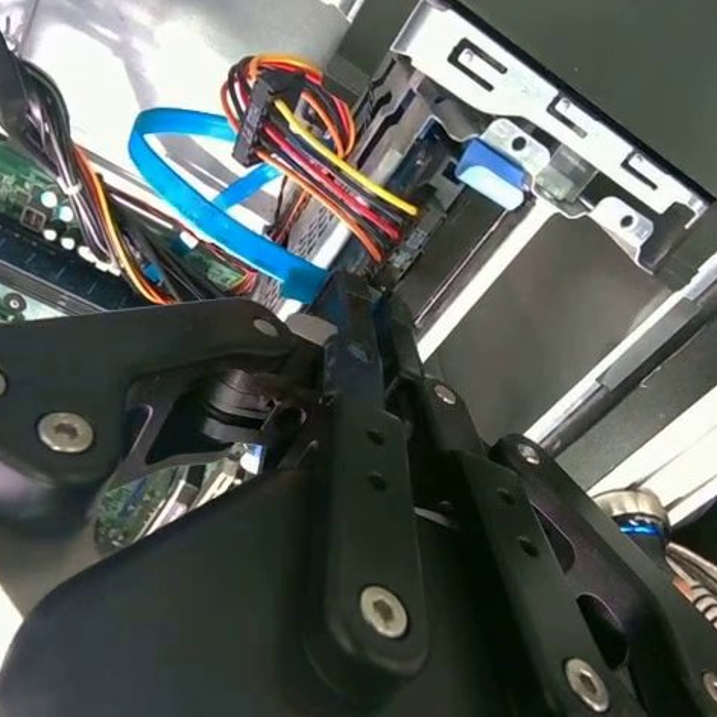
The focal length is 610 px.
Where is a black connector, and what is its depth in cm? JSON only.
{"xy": [275, 85], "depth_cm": 14.5}
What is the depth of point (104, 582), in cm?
6.0
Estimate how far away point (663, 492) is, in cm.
43.3
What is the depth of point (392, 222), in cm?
15.3
